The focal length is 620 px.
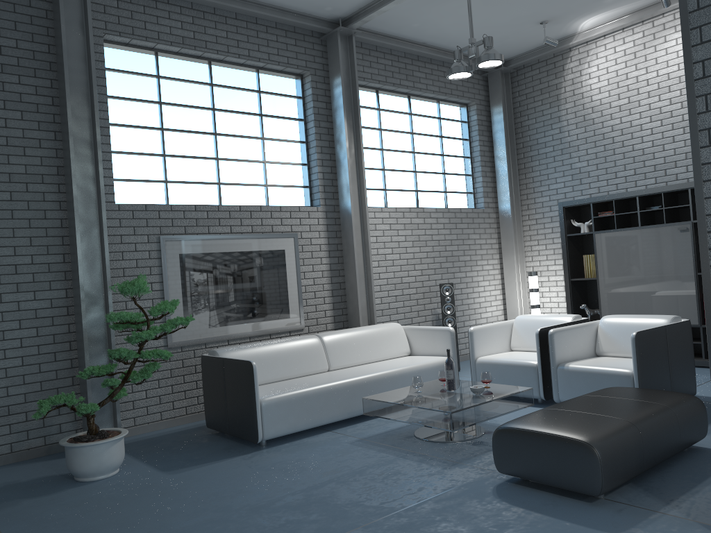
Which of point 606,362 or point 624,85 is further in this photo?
point 624,85

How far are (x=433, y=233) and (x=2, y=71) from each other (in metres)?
4.93

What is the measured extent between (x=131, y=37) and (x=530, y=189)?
213 inches

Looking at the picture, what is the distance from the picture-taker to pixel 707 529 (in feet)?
8.87

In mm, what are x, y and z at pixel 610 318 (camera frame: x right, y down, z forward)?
(2217, 455, 5350)

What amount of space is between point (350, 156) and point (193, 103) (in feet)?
5.71

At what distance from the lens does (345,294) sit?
686cm

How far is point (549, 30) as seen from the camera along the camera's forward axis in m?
7.47

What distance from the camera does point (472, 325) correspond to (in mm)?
8191

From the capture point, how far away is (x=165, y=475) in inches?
162

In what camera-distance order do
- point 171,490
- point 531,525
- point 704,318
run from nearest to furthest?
point 531,525
point 171,490
point 704,318

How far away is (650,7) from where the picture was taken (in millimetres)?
6916

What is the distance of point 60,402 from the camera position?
411 cm

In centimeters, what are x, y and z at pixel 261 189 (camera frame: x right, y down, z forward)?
(-99, -82, 648)

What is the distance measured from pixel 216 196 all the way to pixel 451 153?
363 cm

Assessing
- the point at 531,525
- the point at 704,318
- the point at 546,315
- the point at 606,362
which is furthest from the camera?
the point at 704,318

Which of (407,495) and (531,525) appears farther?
(407,495)

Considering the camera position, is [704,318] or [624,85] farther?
[624,85]

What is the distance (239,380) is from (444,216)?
13.6 ft

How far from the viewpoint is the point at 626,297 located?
272 inches

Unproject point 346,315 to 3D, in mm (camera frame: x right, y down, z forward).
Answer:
(-97, 545, 6857)

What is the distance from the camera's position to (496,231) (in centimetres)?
863

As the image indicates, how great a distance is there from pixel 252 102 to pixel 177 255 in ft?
6.29
